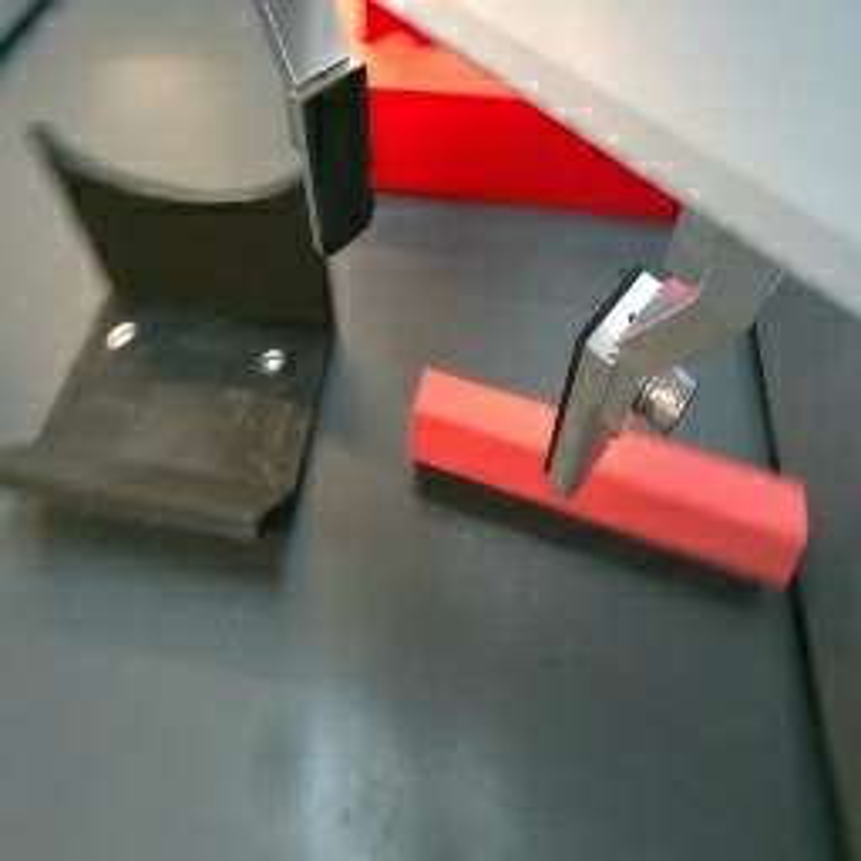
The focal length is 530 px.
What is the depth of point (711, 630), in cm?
20.4
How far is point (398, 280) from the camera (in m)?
0.280
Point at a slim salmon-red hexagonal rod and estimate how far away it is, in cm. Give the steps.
Pixel: (738, 519)
Endpoints: (415, 410), (804, 539)
Size in the image = √((804 - 415)² + (539 - 410)²) = 410 px
Actual size ≈ 14.8 cm
Distance = focal length · actual size / size in the image = 530 · 14.8 / 410 = 19.1 cm
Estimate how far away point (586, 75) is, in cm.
6.8
